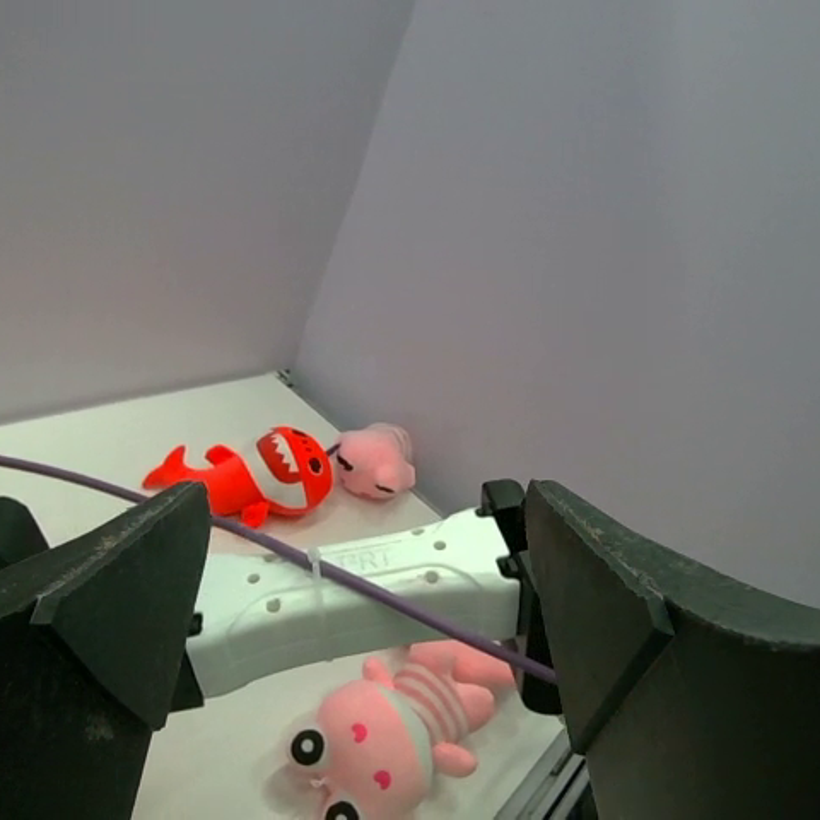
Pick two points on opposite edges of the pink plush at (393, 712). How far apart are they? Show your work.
Actual size ≈ 11.2 cm
Edge pixels: (363, 667), (434, 772)
Apparent size = sqrt((434 - 363)^2 + (772 - 667)^2) = 127 px
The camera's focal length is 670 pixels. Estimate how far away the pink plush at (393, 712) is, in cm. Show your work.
Distance = focal length * actual size / apparent size = 670 * 11.2 / 127 = 59.1 cm
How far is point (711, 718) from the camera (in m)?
0.07
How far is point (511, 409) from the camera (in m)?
0.94
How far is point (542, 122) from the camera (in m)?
0.82
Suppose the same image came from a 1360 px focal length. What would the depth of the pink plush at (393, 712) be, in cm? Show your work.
Distance = focal length * actual size / apparent size = 1360 * 11.2 / 127 = 119.9 cm
